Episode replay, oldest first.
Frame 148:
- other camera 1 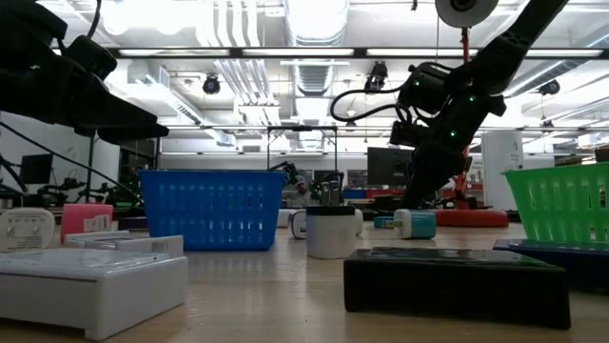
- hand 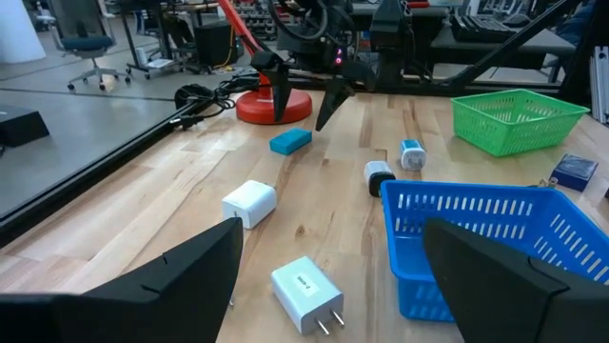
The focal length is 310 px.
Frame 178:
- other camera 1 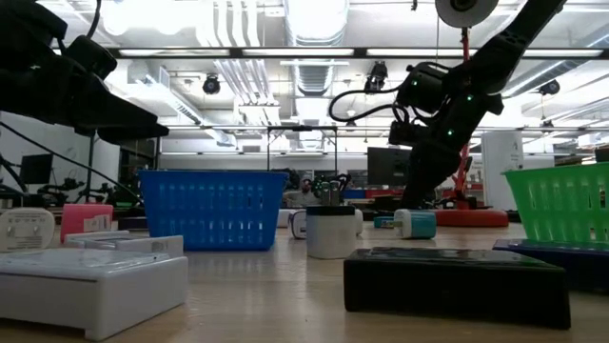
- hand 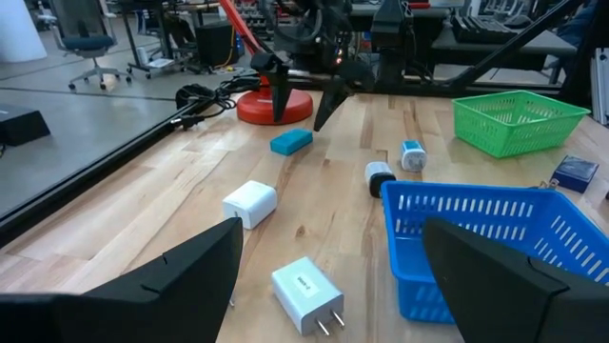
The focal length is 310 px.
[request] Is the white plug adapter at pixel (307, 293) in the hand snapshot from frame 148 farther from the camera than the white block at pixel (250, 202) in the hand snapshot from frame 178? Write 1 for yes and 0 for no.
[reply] 0
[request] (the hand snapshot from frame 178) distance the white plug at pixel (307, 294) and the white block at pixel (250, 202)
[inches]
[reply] about 4.7 inches
